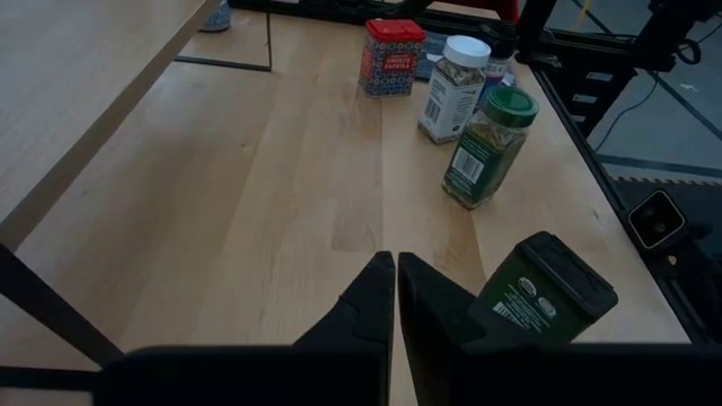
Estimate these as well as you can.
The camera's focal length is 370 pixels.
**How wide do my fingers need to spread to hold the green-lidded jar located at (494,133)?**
50mm.

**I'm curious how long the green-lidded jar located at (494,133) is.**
109mm.

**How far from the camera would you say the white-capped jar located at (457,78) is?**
363mm.

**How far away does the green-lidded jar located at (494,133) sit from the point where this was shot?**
297mm.

